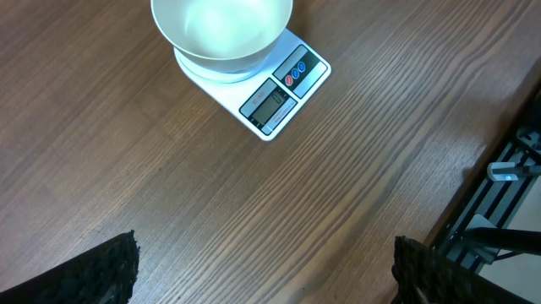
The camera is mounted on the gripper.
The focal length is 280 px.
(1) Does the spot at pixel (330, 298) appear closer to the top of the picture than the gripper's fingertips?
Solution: no
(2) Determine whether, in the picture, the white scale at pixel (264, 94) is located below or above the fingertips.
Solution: above
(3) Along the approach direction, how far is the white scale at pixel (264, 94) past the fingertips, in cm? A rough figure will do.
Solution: 31 cm
